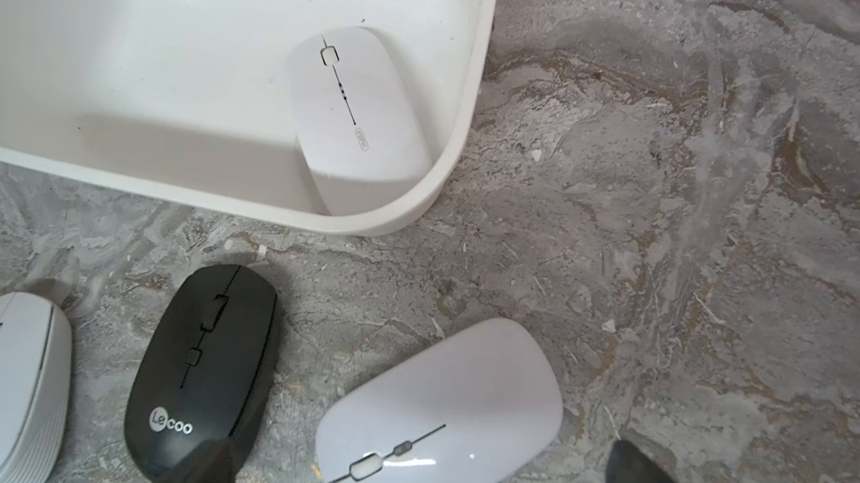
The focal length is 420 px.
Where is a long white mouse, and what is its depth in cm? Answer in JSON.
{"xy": [362, 140], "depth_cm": 20.1}
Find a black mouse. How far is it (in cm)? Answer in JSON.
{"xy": [203, 380], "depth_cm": 18.7}
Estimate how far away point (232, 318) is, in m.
0.199
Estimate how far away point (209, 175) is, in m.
0.242
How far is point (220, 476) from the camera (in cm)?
9.0
